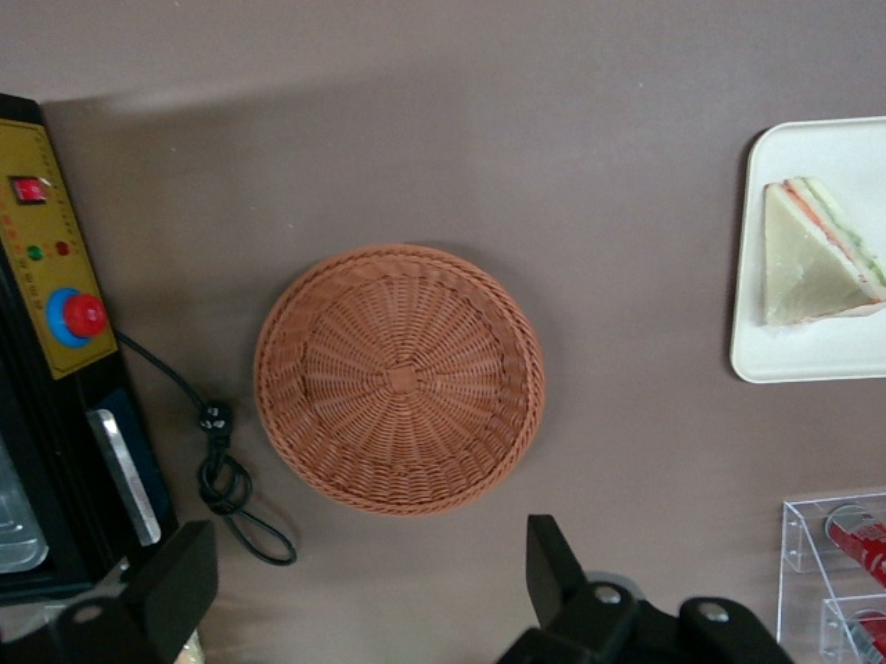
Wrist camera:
Which side of the photo is the red button located at (85, 314) on, right or left?
A) left B) right
A
Quick one: tapping the sandwich located at (823, 273) to move it farther from the red button located at (85, 314). left or right side, as seen in the image?
A) left B) right
A
